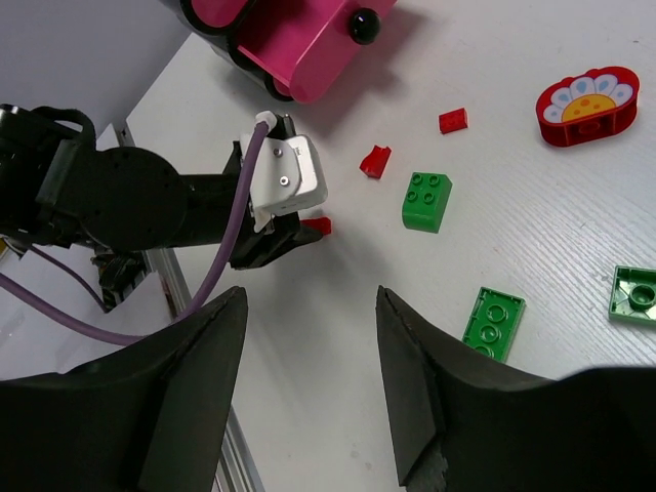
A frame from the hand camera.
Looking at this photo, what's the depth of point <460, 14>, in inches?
Around 16.1 in

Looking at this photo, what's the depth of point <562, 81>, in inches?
Around 11.7 in

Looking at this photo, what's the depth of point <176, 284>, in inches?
Around 21.2 in

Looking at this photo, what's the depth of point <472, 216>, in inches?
Around 13.3 in

